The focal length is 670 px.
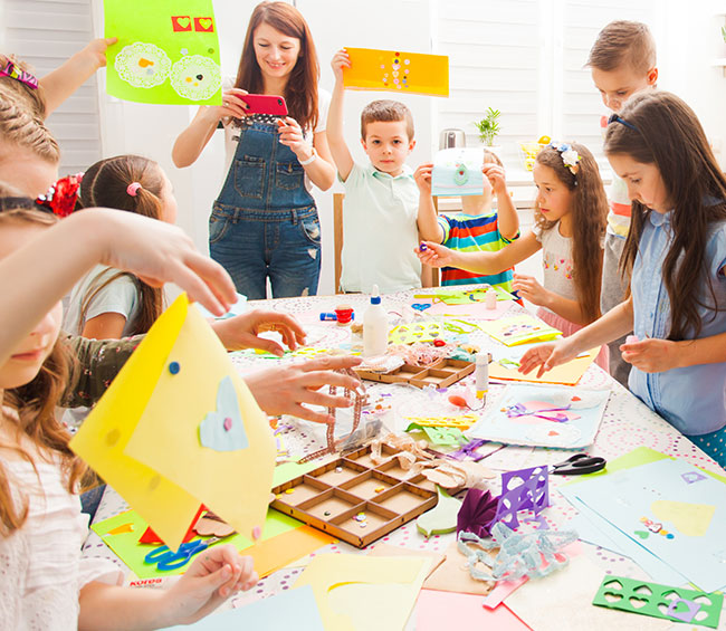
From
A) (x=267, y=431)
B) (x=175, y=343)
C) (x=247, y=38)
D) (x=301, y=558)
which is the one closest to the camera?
(x=175, y=343)

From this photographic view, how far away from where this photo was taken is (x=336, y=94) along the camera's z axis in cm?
226

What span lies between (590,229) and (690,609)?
1.58m

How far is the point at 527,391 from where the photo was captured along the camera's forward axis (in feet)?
4.66

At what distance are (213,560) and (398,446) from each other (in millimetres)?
495

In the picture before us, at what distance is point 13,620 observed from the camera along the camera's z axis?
632 millimetres

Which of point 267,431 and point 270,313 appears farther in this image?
point 270,313

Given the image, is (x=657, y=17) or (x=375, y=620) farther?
(x=657, y=17)

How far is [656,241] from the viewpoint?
1498mm

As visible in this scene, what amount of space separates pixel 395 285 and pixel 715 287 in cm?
117

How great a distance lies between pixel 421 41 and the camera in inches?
143

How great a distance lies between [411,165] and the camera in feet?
12.4

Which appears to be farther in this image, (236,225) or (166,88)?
(236,225)

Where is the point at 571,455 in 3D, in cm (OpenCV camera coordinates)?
(36, 24, 115)

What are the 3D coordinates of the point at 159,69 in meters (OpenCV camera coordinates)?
(-0.58, -0.70, 1.89)

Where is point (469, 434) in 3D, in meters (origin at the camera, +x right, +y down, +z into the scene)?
(0.19, 0.22, 1.22)

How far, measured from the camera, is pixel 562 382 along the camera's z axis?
146 centimetres

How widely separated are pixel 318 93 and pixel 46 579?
6.54ft

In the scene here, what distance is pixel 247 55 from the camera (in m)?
2.24

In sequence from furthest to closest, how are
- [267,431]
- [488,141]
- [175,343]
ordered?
[488,141] > [267,431] > [175,343]

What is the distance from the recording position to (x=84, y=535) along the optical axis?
0.93 m

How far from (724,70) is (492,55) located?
1.45 m

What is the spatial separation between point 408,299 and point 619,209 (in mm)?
704
